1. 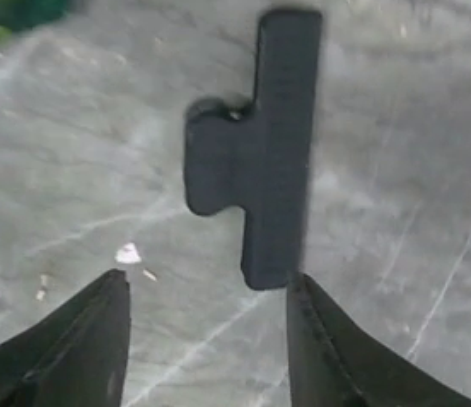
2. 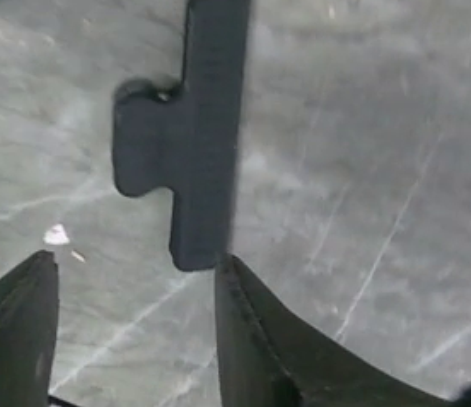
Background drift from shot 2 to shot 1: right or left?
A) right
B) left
A
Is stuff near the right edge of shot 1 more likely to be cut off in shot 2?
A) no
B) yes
A
